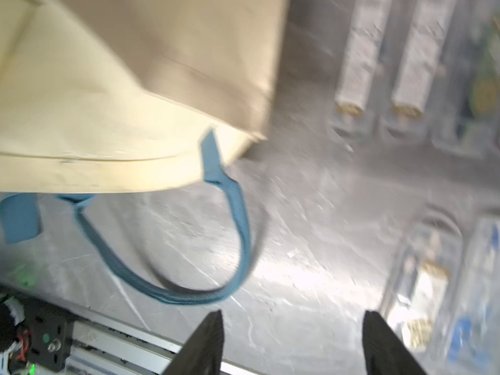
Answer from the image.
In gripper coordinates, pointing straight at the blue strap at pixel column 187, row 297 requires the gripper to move down.
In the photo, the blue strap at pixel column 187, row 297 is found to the left of the gripper.
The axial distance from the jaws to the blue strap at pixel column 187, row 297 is 14 cm.
